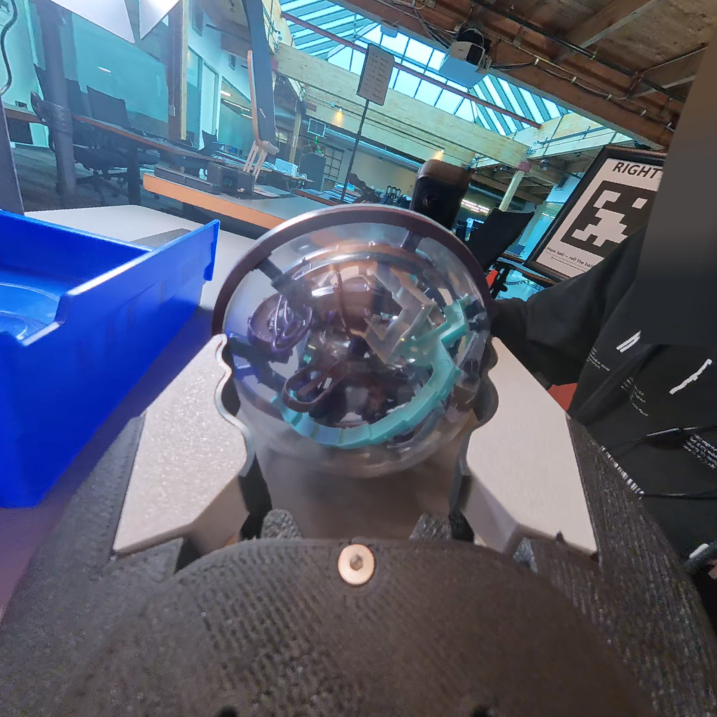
Query: distance from camera to the maze ball near (355,349) (mm)? Number only.
Result: 132
Query: Which is closer: the blue bin near (97,349), the point at (566,66)?
Result: blue bin near (97,349)
Query: Which of the point at (81,440) and the point at (532,611) is at the front, depth-wise?
Result: point at (532,611)
Query: Estimate the distance from the camera to the point at (214,183). Give it in mm. Number only.
Result: 770
